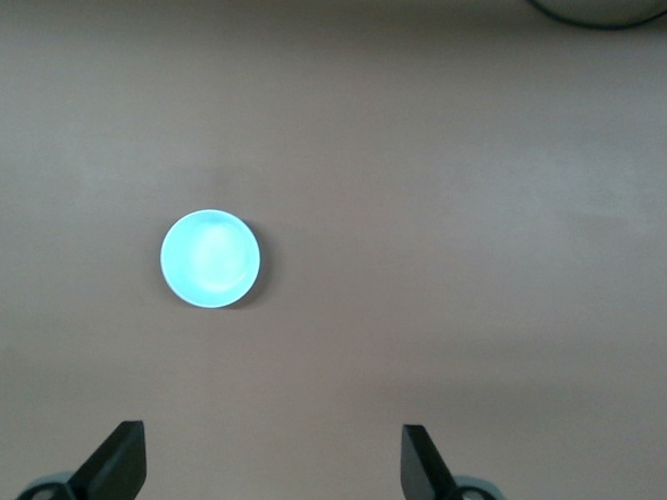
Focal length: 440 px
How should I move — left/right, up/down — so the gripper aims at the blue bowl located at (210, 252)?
left: 11.0 centimetres, up: 4.0 centimetres
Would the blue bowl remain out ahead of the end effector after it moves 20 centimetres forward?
yes
